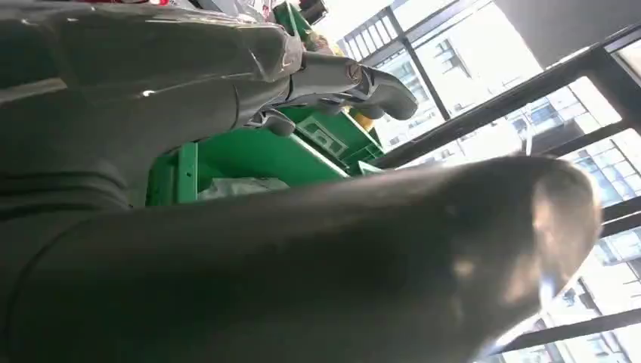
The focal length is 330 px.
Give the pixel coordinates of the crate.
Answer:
(250,155)

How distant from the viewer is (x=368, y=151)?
883mm
